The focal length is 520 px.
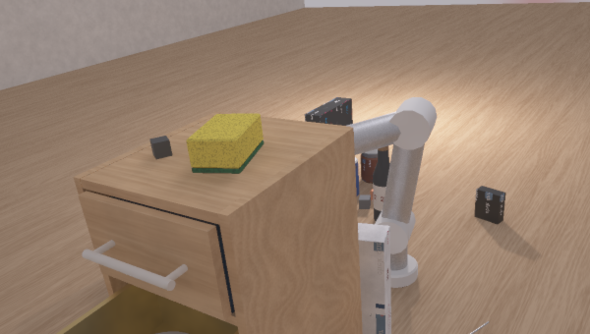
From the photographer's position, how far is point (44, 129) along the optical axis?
263.3 centimetres

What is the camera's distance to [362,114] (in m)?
2.37

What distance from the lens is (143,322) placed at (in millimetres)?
696

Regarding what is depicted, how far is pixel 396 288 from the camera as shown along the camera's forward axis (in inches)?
46.44

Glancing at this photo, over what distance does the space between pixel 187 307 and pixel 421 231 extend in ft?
2.84

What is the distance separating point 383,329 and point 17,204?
1463 millimetres

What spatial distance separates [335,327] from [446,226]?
77.6 cm

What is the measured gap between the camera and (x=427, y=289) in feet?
3.83

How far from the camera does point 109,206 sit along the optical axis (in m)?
0.57

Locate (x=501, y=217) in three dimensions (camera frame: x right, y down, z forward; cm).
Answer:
(55.4, 13.7, 139.6)

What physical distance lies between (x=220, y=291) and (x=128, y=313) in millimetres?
221

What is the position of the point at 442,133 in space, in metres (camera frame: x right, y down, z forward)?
(0.585, -0.133, 2.061)

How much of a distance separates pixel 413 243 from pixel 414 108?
1.516 feet

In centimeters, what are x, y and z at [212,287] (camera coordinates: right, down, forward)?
(-8.3, 12.3, 52.0)

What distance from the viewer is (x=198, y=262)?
518 mm

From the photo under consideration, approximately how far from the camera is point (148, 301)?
2.297ft

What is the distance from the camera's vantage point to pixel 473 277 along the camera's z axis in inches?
46.93
